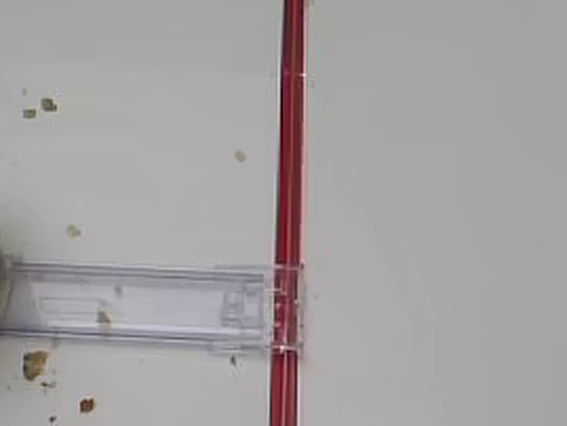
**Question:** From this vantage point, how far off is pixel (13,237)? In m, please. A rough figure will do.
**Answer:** About 0.43 m.

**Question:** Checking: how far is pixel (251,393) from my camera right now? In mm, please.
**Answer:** About 384 mm.

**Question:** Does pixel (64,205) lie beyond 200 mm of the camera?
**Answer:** Yes.

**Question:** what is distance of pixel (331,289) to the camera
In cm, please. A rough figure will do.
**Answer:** About 42 cm.

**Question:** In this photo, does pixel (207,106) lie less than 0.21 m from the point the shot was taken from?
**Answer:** No.

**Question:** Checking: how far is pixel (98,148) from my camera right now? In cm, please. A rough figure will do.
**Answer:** About 46 cm.

